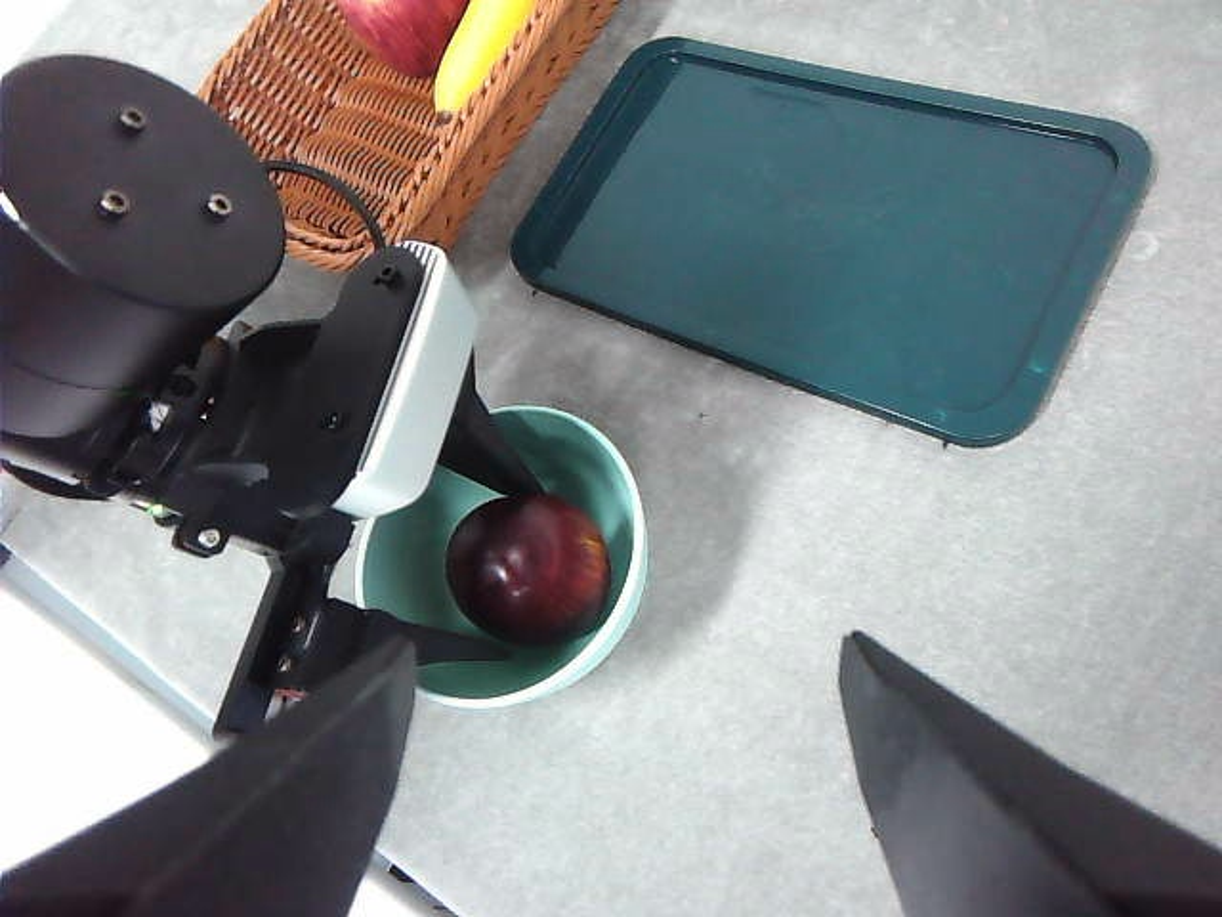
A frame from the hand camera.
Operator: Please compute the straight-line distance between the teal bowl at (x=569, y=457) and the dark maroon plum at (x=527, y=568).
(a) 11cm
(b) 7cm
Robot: b
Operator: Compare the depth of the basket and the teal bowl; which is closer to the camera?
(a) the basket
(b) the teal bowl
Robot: b
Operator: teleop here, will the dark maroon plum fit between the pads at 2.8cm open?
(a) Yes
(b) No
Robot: b
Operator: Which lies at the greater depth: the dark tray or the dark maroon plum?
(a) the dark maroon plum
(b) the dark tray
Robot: b
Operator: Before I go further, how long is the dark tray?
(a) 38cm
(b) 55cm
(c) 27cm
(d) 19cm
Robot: c
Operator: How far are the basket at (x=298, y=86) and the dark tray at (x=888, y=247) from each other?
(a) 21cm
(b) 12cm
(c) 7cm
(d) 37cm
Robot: d
